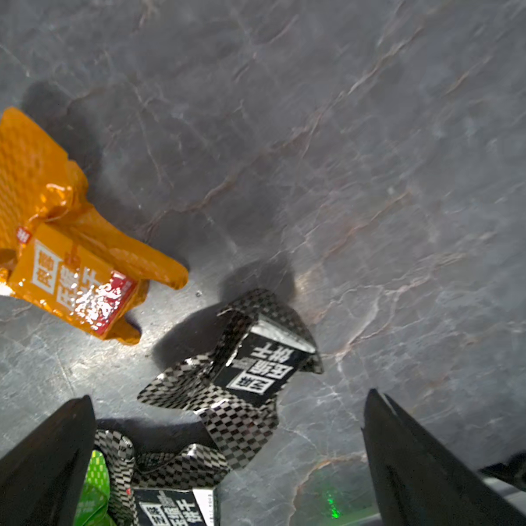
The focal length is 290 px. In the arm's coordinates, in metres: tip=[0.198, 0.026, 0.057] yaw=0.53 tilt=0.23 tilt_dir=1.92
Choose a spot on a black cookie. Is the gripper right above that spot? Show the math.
Black cookie: at (247, 369)
Spot straight below the gripper: (222, 364)
Gap right in the image ≈ 0.011 m
Gap up in the image ≈ -0.002 m
Image right, in the arm's axes = (cos(yaw), sin(yaw)) = (cos(0.53), sin(0.53)) = (0.863, 0.506)
Image up, in the arm's axes = (-sin(yaw), cos(yaw)) = (-0.506, 0.863)
Move = gap right · image right + gap up · image up = 0.011 · (0.863, 0.506) + (-0.002) · (-0.506, 0.863) = (0.011, 0.004) m
Target = tip + move = (0.198, 0.026) + (0.011, 0.004) = (0.209, 0.030) m
Distance to move = √(0.011² + 0.004²) = 0.012 m
Lined up (within 0.02 m)? 0.012 < 0.02, so yes
